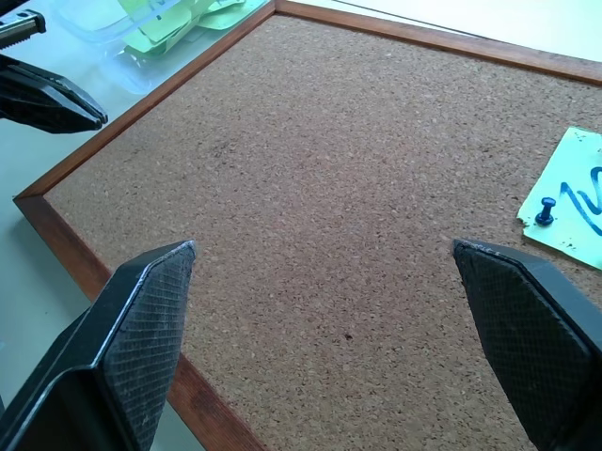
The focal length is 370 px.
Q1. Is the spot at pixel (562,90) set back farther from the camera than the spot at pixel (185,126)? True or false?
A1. False

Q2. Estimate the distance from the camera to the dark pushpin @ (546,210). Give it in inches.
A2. 6.7 inches

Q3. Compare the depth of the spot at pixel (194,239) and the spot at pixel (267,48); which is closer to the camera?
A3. The spot at pixel (194,239)

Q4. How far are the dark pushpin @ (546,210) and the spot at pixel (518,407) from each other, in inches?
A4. 5.0 inches

